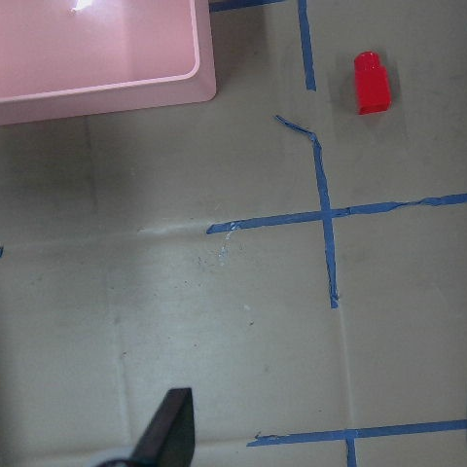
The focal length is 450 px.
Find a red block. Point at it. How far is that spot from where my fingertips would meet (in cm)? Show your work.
Where the fingertips would meet: at (328, 396), depth ~ 16.0 cm
Red block: at (372, 75), depth ~ 45.2 cm
Forward = object depth - fingertip depth = 45.2 - 16.0 = 29.2 cm
Right of the fingertips ~ 6.5 cm
Down from the fingertips ~ -21.5 cm
Distance = sqrt(forward**2 + right**2 + down**2) = sqrt(29.2**2 + 6.5**2 + (-21.5)**2) = 36.8 cm
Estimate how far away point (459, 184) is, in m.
0.479
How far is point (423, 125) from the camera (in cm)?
48.0
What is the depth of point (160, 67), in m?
0.494
